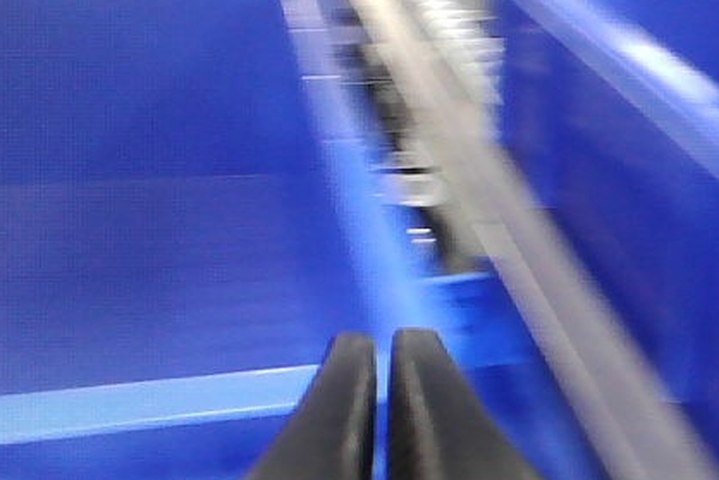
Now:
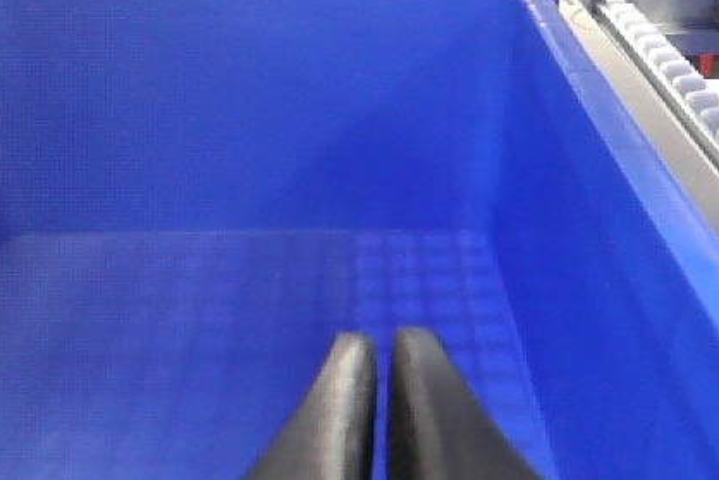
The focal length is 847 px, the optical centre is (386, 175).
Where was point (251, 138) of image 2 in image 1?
[76, 102]
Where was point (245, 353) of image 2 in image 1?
[71, 272]
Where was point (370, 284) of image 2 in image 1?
[182, 218]
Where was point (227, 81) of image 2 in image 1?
[51, 54]
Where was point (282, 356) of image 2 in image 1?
[104, 273]
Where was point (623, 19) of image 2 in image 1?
[430, 6]
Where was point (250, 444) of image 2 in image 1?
[72, 332]
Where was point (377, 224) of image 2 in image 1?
[192, 173]
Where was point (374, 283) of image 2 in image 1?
[185, 216]
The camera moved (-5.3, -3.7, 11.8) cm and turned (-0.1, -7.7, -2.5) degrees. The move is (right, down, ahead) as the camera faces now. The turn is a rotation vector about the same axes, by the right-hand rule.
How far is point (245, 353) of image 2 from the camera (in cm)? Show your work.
Same point in image 1: (71, 272)
Lens distortion: small
With the camera's turn undone = (71, 272) rotated by (0.1, 7.7, 2.5) degrees = (191, 256)
Parallax in y = 256 − 353 = -97 px
Pixels from centre = 256 − 175 = 81 px
Depth = (focal length × move down − pixels from centre × move ahead) / parallax = (847 × (-3.7) − 81 × 11.8) / (-97) = (-3133.9 − 955.8) / (-97) = -4089.7 / (-97) = 42.2 cm
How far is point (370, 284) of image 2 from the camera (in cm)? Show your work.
Same point in image 1: (182, 218)
Lens distortion: small
With the camera's turn undone = (182, 218) rotated by (0.1, 7.7, 2.5) degrees = (298, 209)
Parallax in y = 209 − 284 = -75 px
Pixels from centre = 209 − 175 = 34 px
Depth = (focal length × move down − pixels from centre × move ahead) / parallax = (847 × (-3.7) − 34 × 11.8) / (-75) = (-3133.9 − 401.2) / (-75) = -3535.1 / (-75) = 47.1 cm
